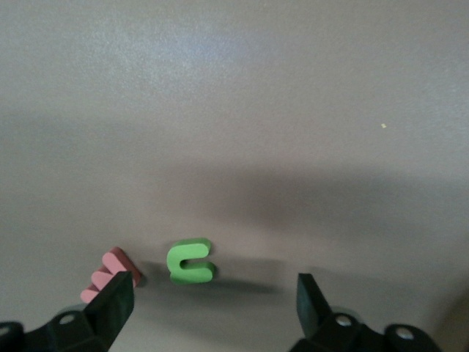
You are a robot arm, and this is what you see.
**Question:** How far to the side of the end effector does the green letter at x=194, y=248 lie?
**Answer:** 12 mm to the left

